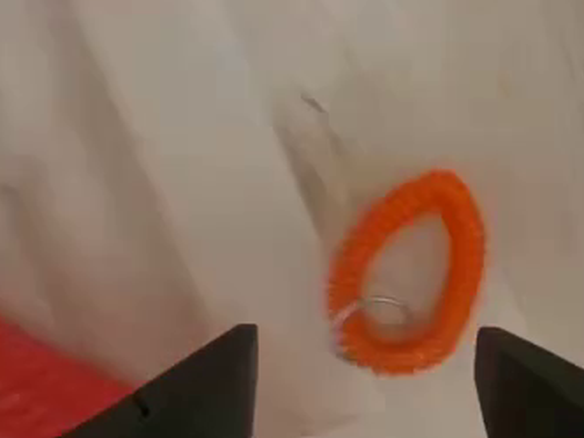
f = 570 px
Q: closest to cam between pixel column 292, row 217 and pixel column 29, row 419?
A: Pixel column 29, row 419
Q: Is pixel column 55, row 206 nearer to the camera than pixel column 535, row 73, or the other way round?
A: Pixel column 535, row 73
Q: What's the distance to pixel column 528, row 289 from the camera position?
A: 15.6 cm
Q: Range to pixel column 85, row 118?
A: 17.6 cm
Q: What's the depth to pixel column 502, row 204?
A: 15.4 cm
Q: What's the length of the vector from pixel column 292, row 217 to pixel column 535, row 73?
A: 7.7 cm
